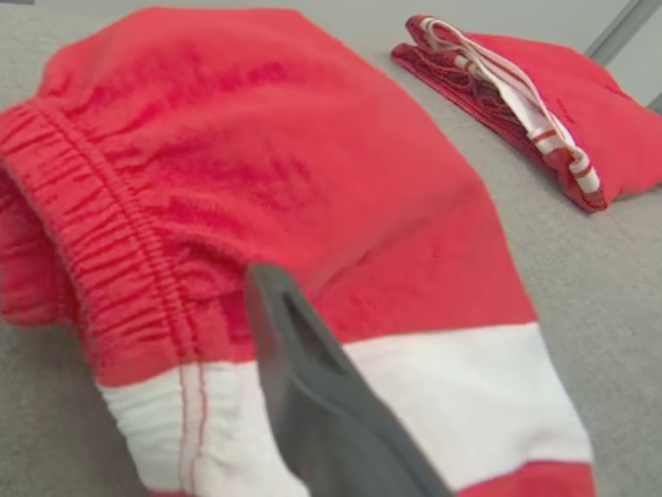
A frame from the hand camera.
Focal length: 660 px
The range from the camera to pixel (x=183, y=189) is 0.129 metres.
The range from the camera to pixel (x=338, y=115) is 0.154 metres.
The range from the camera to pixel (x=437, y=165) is 0.173 metres.
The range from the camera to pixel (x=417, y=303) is 0.167 metres.
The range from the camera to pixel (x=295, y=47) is 0.159 metres.
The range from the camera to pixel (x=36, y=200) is 0.121 metres.
